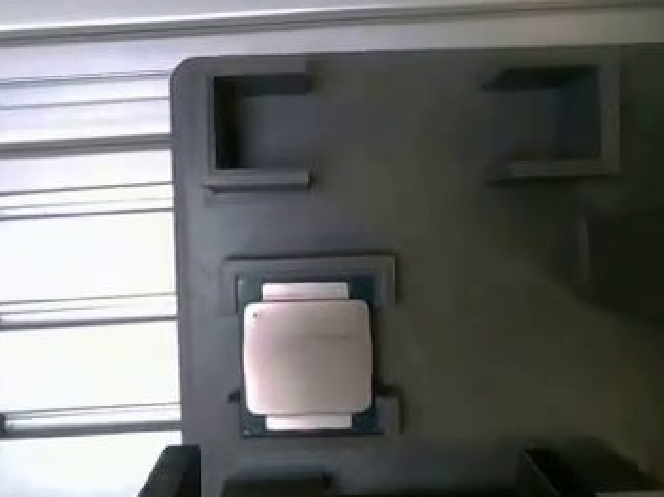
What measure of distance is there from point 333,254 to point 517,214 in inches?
2.53

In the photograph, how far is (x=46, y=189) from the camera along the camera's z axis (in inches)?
10.19

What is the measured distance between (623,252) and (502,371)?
0.06 metres

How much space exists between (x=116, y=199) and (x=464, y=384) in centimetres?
13.8

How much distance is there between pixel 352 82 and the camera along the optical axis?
10.04 inches

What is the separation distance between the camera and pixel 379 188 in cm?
25.6

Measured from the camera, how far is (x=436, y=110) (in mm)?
256

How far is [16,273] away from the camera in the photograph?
0.849 ft

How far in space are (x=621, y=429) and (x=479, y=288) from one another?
71 millimetres

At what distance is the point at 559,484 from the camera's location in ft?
0.41

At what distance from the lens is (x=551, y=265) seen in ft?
0.85

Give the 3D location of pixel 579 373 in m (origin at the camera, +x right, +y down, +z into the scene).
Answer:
(0.086, 0.043, 0.261)

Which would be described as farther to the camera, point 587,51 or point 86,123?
point 86,123

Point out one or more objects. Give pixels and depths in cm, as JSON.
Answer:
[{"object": "chip", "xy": [305, 358], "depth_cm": 24.1}]

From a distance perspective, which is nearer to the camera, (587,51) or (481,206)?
(587,51)

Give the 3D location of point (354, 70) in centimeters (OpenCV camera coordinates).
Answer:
(0.8, -6.1, 25.5)

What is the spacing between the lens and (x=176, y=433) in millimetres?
262
